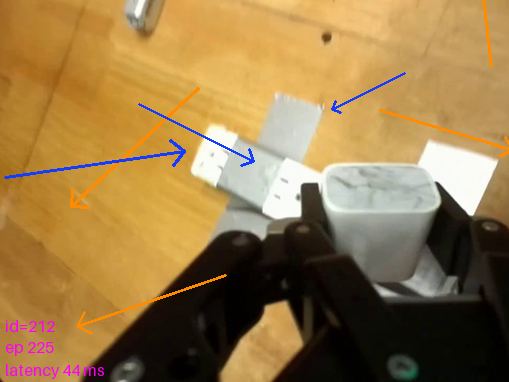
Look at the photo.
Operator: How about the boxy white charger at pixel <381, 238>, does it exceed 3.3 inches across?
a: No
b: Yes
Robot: a
